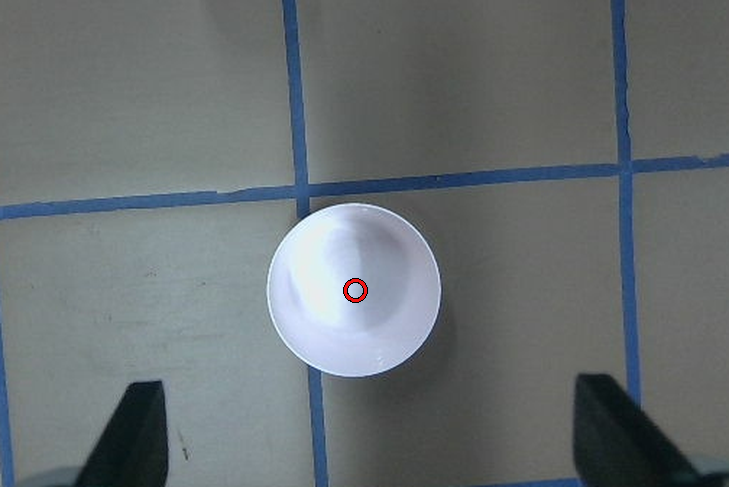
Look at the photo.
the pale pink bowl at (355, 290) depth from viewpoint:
49.5 centimetres.
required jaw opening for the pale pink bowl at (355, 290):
12.0 centimetres.
